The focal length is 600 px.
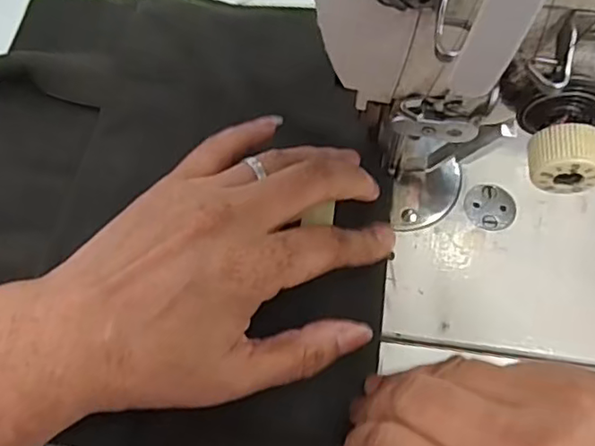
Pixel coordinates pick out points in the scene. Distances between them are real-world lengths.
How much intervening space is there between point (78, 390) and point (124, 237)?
62mm

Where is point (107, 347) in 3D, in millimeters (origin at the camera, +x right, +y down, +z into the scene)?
(-70, 45, 219)

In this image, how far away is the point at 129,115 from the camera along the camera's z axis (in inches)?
12.18

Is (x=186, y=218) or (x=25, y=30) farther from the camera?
(x=25, y=30)

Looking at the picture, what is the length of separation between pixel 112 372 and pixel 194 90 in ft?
0.52

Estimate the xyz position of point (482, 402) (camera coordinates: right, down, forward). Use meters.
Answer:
(0.058, 0.056, 0.189)

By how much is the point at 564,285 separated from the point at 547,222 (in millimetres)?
32

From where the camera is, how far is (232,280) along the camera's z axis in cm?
22.2

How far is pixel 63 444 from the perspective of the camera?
24.8cm

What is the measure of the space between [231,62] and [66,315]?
16.6 cm

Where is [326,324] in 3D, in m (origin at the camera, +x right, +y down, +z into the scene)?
(0.012, 0.043, 0.253)

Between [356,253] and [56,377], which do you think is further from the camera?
[356,253]

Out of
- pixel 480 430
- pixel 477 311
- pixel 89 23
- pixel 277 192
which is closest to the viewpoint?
pixel 480 430

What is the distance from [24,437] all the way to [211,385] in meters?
0.07

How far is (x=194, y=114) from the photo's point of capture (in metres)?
0.31

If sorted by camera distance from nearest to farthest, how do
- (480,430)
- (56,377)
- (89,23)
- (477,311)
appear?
(480,430)
(56,377)
(477,311)
(89,23)

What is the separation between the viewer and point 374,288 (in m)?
0.28

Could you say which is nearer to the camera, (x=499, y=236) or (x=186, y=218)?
(x=186, y=218)

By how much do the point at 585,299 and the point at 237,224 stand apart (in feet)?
0.54

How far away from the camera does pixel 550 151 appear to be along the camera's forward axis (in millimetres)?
162

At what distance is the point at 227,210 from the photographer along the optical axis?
23.4 cm

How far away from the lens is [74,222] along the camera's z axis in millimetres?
277

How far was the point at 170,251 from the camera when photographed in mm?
228
